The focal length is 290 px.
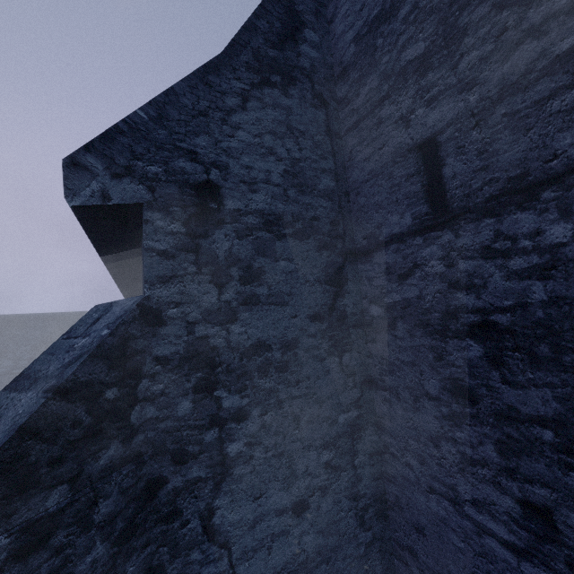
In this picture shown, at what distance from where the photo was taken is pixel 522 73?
6.64 ft

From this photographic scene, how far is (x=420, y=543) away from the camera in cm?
287

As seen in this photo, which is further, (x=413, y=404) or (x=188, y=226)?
(x=413, y=404)

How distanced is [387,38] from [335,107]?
90 centimetres

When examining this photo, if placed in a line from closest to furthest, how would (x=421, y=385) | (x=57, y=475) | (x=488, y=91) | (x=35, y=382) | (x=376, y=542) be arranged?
(x=57, y=475)
(x=35, y=382)
(x=488, y=91)
(x=421, y=385)
(x=376, y=542)

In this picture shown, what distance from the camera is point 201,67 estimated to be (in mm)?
3002

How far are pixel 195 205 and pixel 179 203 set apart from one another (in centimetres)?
14

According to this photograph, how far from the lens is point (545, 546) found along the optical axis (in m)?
1.97

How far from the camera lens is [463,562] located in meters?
2.49

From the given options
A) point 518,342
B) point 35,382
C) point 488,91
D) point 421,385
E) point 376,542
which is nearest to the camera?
point 35,382

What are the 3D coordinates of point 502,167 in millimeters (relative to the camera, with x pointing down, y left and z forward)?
(-896, -1615, 2148)

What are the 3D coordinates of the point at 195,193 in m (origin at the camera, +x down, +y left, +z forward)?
(-0.91, 0.88, 2.78)

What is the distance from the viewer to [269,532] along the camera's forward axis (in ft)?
8.68

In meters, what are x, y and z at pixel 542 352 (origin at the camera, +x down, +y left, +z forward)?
(0.45, -1.75, 1.96)

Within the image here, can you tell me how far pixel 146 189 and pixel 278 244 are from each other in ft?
4.44

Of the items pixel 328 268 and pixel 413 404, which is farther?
pixel 328 268

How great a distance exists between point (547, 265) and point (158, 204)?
3058 mm

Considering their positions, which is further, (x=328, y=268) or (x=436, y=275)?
(x=328, y=268)

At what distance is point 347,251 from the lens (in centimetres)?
354

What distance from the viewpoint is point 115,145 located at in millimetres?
2516

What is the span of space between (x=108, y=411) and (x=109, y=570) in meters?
1.04

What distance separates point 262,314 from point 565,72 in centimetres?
283

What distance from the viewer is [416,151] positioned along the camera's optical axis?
2801mm
